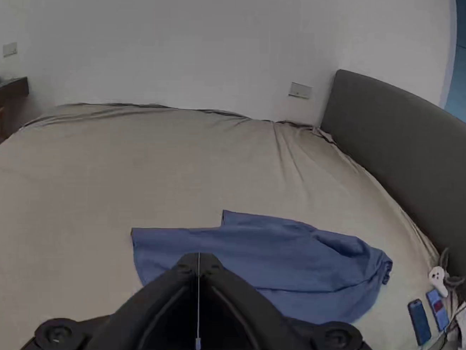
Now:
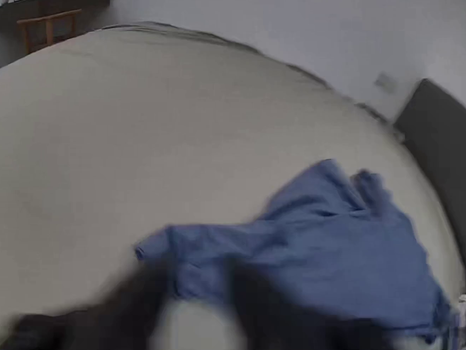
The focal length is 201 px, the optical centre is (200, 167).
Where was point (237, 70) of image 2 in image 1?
[139, 147]
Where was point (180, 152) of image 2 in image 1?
[87, 259]
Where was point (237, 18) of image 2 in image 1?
[141, 82]
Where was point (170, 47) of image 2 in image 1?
[80, 138]
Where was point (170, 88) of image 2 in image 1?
[78, 194]
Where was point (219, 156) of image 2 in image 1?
[115, 253]
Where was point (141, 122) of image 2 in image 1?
[58, 238]
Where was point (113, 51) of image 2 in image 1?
[33, 158]
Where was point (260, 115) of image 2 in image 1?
[153, 197]
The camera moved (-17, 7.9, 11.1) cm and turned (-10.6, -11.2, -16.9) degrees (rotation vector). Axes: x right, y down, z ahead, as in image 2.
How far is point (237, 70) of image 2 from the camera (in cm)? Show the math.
Same point in image 1: (139, 147)
Lens distortion: too large to triangulate
Depth ≈ 66.0 cm
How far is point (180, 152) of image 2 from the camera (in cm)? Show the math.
Same point in image 1: (87, 259)
Lens distortion: too large to triangulate
Depth ≈ 31.8 cm
